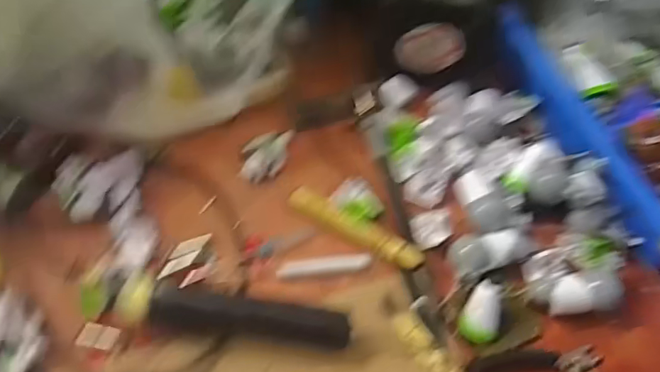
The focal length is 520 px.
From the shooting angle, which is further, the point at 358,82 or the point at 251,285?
the point at 358,82

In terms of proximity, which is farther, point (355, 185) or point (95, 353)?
point (355, 185)

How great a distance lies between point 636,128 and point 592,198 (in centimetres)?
7.0

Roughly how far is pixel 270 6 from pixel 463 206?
0.851 ft

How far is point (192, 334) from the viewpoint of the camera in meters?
0.434

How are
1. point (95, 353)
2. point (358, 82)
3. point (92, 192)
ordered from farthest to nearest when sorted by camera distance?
point (358, 82), point (92, 192), point (95, 353)

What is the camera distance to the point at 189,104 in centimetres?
50.1

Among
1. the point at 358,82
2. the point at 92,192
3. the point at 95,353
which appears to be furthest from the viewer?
the point at 358,82

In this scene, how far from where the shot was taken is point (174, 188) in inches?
20.14

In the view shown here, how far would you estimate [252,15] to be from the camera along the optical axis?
0.488 metres

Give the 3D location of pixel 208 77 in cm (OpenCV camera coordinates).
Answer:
(-11.9, -10.6, 51.1)

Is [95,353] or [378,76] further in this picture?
[378,76]

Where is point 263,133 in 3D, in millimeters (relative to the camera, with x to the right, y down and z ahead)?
(-69, -55, 542)

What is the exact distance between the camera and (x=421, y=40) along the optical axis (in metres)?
0.539

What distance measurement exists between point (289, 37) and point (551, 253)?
0.340 metres

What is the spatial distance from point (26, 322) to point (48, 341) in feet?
0.084

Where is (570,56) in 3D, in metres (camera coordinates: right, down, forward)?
(0.248, -0.134, 0.541)

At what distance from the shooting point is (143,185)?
0.504m

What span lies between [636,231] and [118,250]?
1.512 feet

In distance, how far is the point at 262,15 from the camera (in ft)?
1.585

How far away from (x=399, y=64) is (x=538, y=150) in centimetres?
16.5

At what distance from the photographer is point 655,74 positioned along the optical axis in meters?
0.545

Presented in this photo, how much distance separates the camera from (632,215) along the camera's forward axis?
0.457 metres
